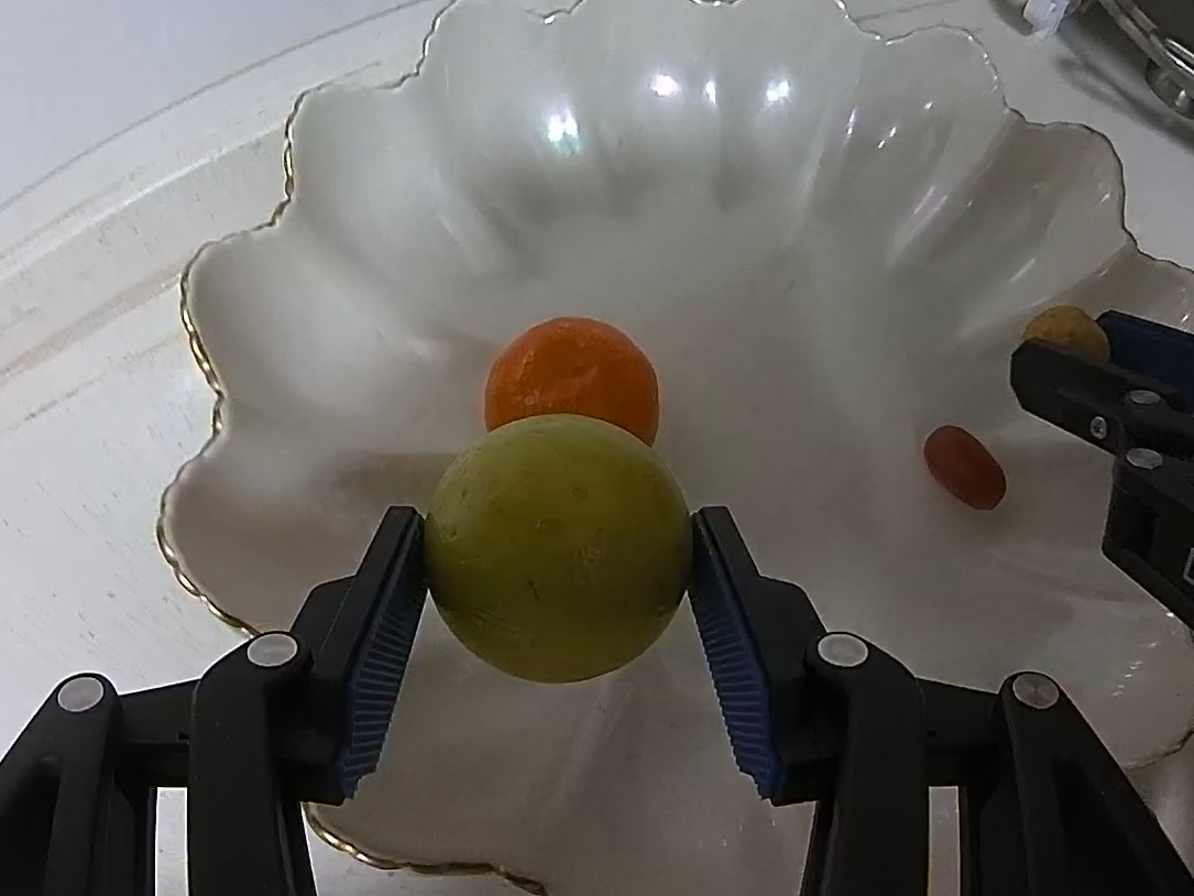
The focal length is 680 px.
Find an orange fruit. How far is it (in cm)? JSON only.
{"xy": [570, 371], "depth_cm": 16.2}
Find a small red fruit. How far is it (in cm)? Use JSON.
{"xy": [963, 467], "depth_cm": 16.7}
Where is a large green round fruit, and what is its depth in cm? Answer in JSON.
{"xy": [559, 560], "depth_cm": 9.2}
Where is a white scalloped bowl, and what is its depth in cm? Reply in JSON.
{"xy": [675, 129], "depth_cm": 22.8}
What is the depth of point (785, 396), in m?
0.197
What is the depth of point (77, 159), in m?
0.194
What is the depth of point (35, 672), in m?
0.161
